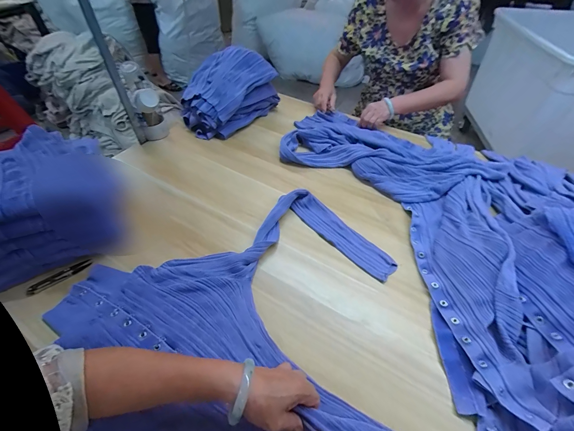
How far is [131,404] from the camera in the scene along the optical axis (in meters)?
0.318

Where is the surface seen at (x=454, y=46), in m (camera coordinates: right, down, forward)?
(0.486, -0.490, 0.798)

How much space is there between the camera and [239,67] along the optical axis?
82.2cm

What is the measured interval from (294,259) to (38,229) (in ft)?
1.460

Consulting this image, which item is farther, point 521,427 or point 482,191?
point 482,191

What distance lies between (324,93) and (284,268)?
2.124 ft

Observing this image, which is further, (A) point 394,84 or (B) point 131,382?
(A) point 394,84

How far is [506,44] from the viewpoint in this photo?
1.515m

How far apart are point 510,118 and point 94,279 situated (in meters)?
1.967

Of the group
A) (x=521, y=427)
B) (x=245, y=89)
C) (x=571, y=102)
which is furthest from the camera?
(x=571, y=102)

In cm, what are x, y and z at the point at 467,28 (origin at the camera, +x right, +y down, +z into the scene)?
(50.4, -52.3, 77.0)

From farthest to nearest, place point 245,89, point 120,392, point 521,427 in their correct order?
point 245,89 → point 521,427 → point 120,392

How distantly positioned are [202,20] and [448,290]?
259.2cm

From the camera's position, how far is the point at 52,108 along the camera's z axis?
1937mm

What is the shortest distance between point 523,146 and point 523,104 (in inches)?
8.31

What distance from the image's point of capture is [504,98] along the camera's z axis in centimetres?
153.3

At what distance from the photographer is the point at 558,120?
1.306m

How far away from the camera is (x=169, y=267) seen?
20.84 inches

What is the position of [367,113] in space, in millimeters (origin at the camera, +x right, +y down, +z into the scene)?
(250, -315, 851)

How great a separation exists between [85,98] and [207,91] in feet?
4.242

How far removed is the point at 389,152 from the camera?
733 millimetres

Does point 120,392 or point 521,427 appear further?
point 521,427

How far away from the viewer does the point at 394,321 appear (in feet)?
1.577
